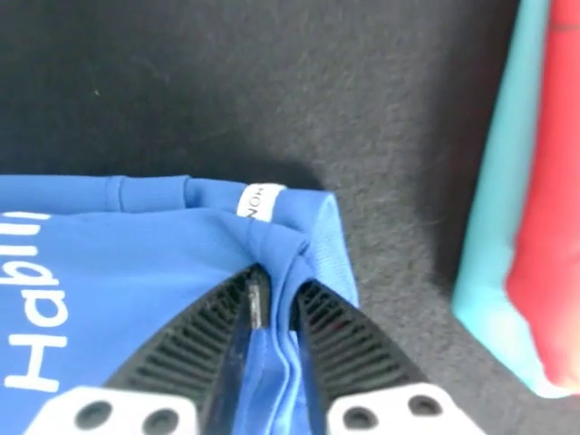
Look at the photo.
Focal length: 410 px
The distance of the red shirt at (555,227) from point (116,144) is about 15.2 cm.
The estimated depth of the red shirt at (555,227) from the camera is 11.7 cm.
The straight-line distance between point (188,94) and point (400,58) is 7.8 cm.
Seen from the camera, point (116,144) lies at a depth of 16.1 cm.
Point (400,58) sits 14.8 cm from the camera.
